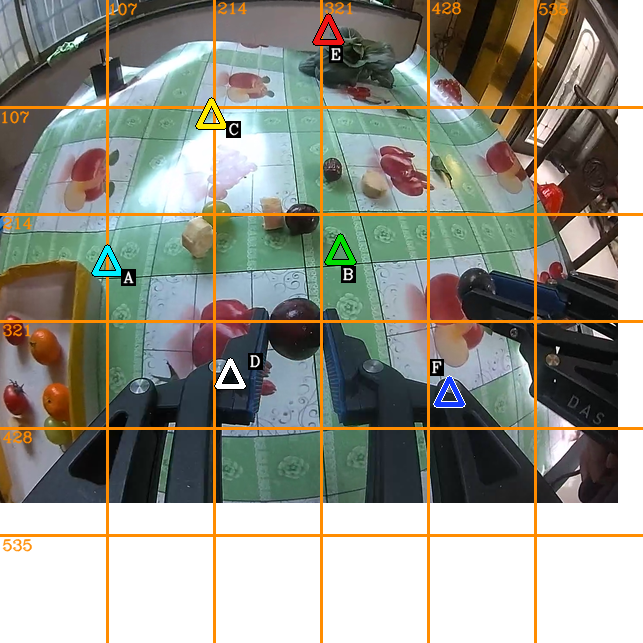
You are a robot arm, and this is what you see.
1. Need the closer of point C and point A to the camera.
Point A.
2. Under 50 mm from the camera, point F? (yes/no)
No.
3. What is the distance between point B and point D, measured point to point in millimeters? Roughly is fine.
~180 mm.
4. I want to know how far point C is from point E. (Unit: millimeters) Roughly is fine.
~1100 mm.
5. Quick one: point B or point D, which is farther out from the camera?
Point B.
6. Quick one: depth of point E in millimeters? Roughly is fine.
~943 mm.
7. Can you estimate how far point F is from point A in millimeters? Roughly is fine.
~292 mm.
